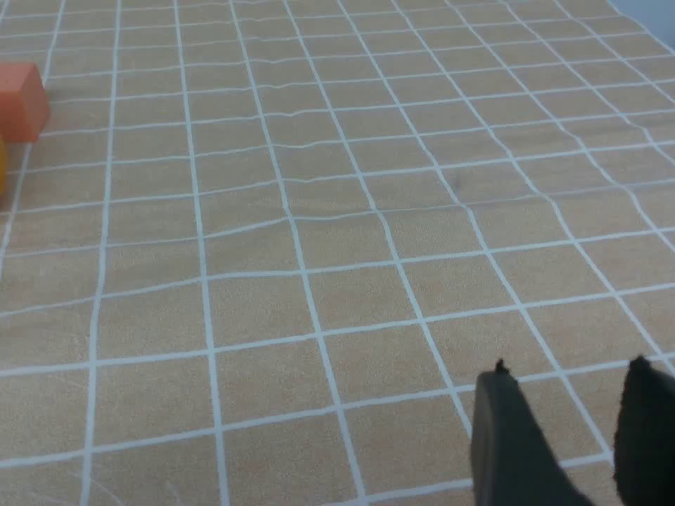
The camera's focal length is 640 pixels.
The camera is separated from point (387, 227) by 13.2 in.
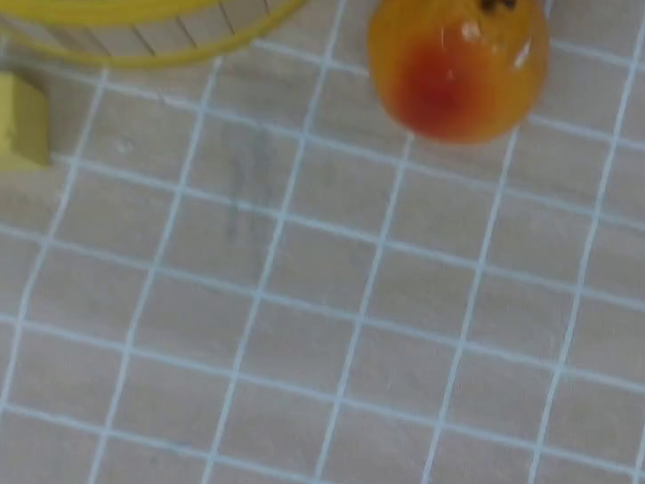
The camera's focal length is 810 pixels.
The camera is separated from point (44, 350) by 15.6 in.
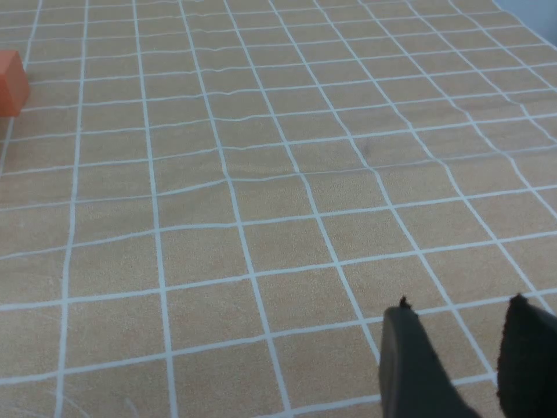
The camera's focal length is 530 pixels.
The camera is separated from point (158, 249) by 11.3 in.
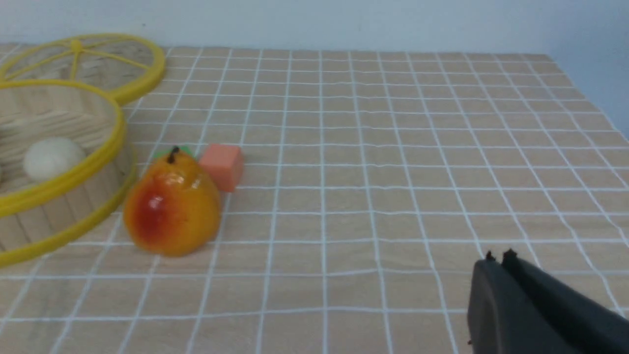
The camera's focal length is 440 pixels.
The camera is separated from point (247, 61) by 28.8 in.
